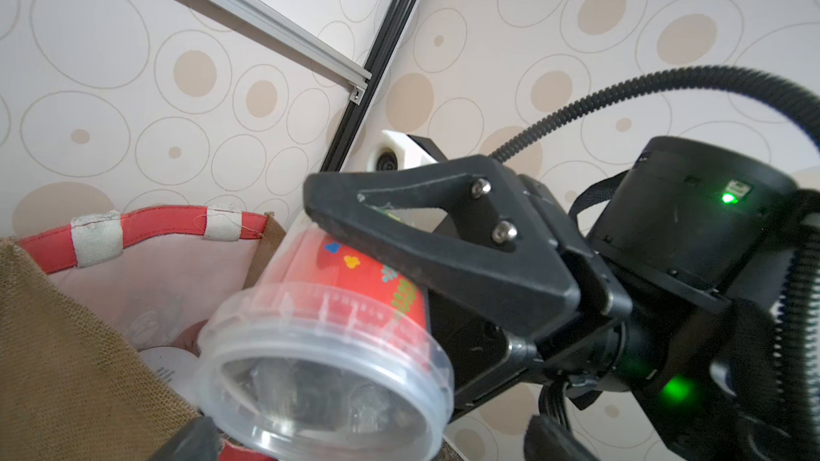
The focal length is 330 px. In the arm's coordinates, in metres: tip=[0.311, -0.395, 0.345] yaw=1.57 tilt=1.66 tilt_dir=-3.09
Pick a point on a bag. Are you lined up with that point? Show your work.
Bag: at (54, 387)
Going straight down, the gripper lands at: (370, 433)
Gap right in the picture ≈ -0.139 m
Gap up in the picture ≈ 0.085 m
Picture right, in the arm's axes = (cos(yaw), sin(yaw)) = (cos(1.57), sin(1.57)) = (0.001, 1.000)
Picture up, in the arm's axes = (-sin(yaw), cos(yaw)) = (-1.000, 0.001)
Move = gap right · picture right + gap up · picture up = -0.139 · (0.001, 1.000) + 0.085 · (-1.000, 0.001) = (-0.085, -0.139) m
New position = tip + move = (0.311, -0.395) + (-0.085, -0.139) = (0.226, -0.534) m
Distance to move = √((-0.085)² + (-0.139)²) = 0.163 m
Lined up (within 0.02 m)? 0.163 ≥ 0.02, so no
